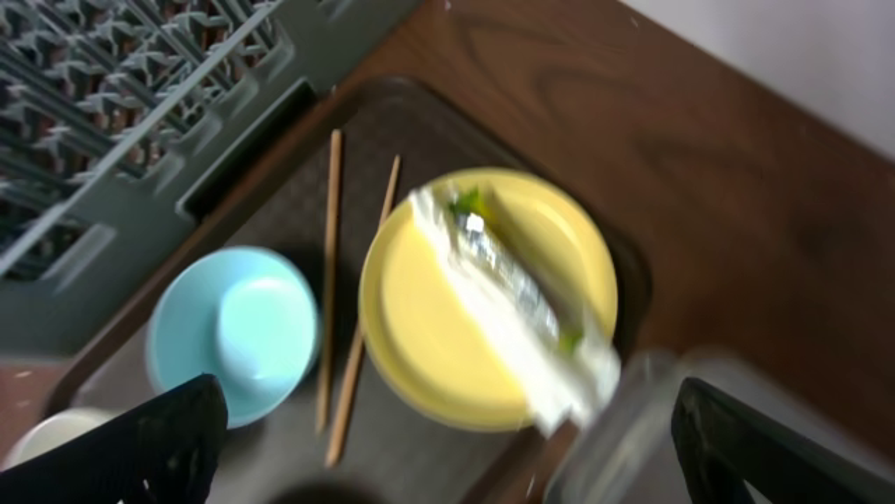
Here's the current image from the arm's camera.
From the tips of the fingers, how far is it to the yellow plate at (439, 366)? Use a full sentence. From the fingertips, the distance to the yellow plate at (439, 366) comes to 25.2 cm.
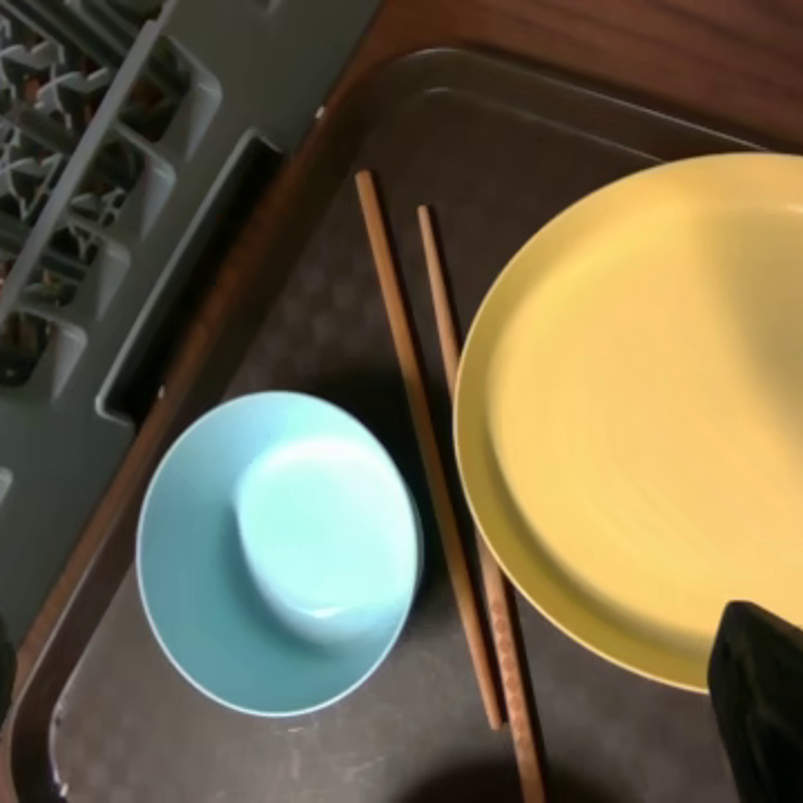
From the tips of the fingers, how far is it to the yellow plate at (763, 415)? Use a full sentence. From the fingertips, the distance to the yellow plate at (763, 415) comes to 22.4 cm.
